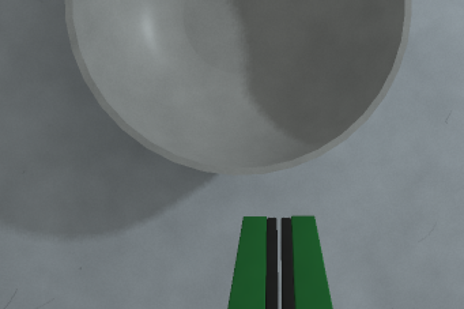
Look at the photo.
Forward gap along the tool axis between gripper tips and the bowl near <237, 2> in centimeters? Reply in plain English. Only counting the approach direction, the bowl near <237, 2> is forward of the fingertip plane by 16.7 centimetres.
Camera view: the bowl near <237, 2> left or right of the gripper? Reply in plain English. In this image, the bowl near <237, 2> sits on the gripper's left.
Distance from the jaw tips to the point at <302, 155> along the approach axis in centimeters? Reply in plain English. The axial distance from the jaws to the point at <302, 155> is 9.1 centimetres.
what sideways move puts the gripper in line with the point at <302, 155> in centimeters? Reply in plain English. With respect to the gripper tips, the lateral displacement of the point at <302, 155> is 1.1 centimetres to the right.
